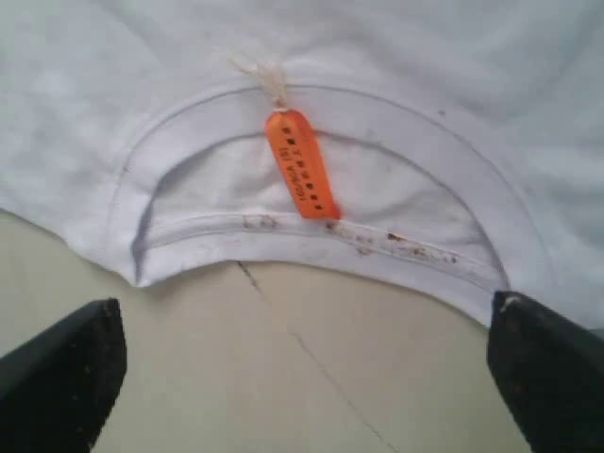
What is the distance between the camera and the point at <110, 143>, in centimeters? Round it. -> ~22 centimeters
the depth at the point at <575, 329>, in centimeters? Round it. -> ~9 centimeters
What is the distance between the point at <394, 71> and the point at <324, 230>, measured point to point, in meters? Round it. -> ~0.07 meters
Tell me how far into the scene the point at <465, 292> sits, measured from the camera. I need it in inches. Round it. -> ~8 inches
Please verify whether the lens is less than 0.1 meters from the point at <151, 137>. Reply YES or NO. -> NO
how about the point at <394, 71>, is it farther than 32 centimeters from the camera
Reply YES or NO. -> NO
